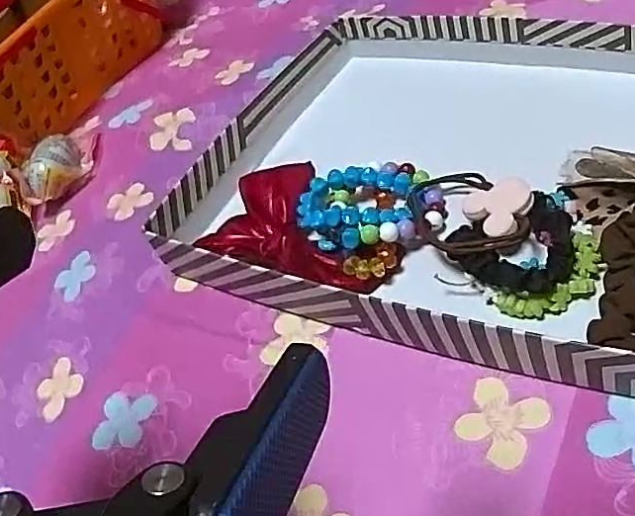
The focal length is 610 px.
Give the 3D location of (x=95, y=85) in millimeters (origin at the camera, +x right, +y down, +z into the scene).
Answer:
(-244, -169, 600)

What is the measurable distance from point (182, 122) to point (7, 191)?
0.166 m

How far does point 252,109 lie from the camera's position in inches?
15.53

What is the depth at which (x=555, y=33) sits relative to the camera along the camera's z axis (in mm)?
349

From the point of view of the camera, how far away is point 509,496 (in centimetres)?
20.9

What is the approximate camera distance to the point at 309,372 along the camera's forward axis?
4.40 inches

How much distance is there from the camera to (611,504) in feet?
0.625

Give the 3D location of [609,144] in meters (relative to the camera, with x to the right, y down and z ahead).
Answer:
(0.160, -0.063, 0.306)

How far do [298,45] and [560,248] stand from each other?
35.4 cm

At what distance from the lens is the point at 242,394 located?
0.949ft

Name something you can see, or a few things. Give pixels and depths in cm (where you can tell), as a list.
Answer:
- green bracelet [582,261]
- striped shallow box [463,337]: 23.4 cm
- pink flower [498,223]: 27.2 cm
- red bow [270,226]: 32.8 cm
- orange basket [47,58]: 53.4 cm

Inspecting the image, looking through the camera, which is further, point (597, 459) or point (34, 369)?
point (34, 369)

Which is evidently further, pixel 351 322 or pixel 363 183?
pixel 363 183

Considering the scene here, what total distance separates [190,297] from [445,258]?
0.148 meters

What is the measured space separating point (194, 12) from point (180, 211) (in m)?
0.405

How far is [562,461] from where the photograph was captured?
0.688 feet

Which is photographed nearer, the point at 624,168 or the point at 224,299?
the point at 624,168

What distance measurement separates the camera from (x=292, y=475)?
0.333 ft
